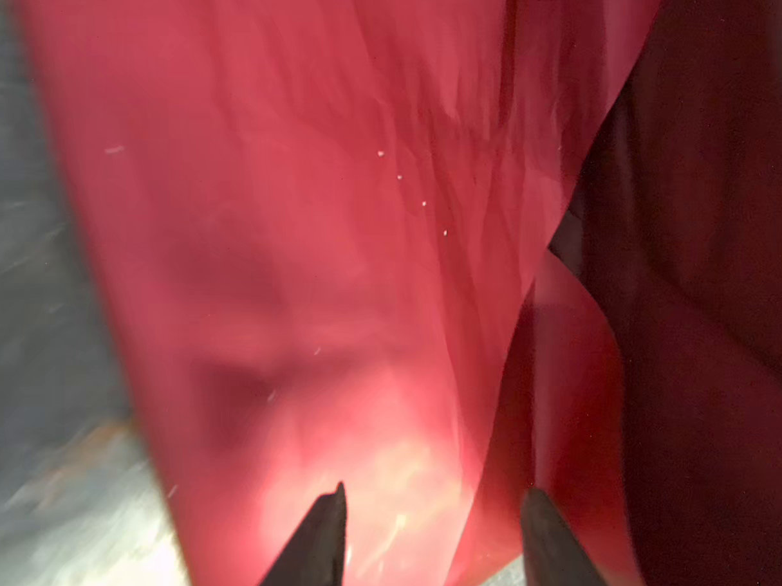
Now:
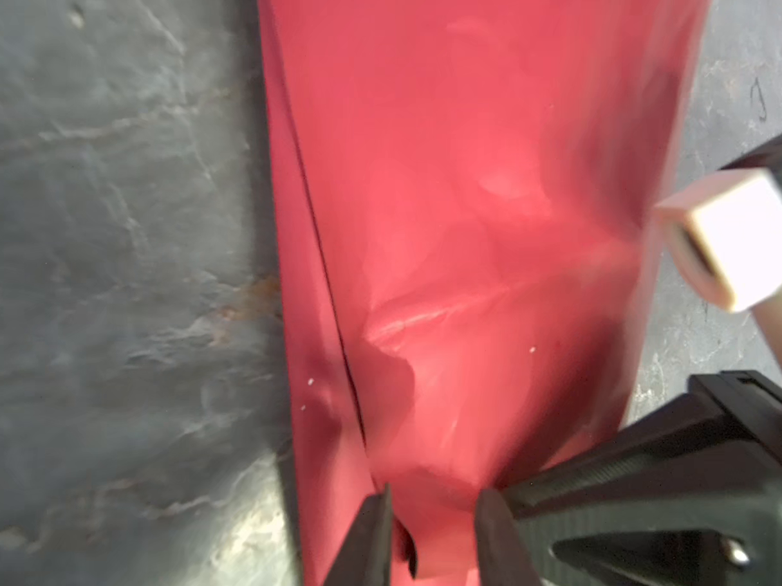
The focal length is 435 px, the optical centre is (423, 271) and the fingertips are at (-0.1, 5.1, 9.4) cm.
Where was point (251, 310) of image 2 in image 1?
[82, 464]
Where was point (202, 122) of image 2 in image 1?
out of view
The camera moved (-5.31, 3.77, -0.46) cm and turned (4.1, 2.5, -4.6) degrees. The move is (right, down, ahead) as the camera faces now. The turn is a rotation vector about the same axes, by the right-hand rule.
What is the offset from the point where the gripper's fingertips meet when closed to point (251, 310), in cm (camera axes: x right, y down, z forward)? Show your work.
Same point in image 1: (82, 464)
Lens distortion: small
With the camera's turn undone = (82, 464) rotated by (-4.1, -2.5, 4.6) degrees = (21, 479)
Disparity in x = 21 - 251 = -230 px
Pixels from centre = 21 - 423 = -402 px
Depth = (focal length * move right - pixels from centre * move ahead) / disparity = (435 * (-5.31) - (-402) * (-0.46)) / (-230) = (-2309.85 - 184.92) / (-230) = -2494.77 / (-230) = 10.8 cm
Right of the camera = (x - centre x) * depth / focal length = (251 - 423) * 10.8 / 435 = -4.3 cm
Down from the camera = (y - centre y) * depth / focal length = (310 - 271) * 10.8 / 435 = 1.0 cm
Offset = (right, down, depth) - fingertips = (-4.3, 1.0, 10.8) - (-0.1, 5.1, 9.4) = (-4.2, -4.1, 1.4) cm
Would the fingertips close on that exact spot? no
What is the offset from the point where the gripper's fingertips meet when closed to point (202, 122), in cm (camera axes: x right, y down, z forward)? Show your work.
Same point in image 1: out of view, so can't triangulate
Estimated depth ~ 10.2 cm
Right of the camera ~ -5.2 cm
Down from the camera ~ -3.3 cm
Offset = (right, down, depth) - fingertips = (-5.2, -3.3, 10.2) - (-0.1, 5.1, 9.4) = (-5.1, -8.4, 0.8) cm
Would the fingertips close on that exact spot? no
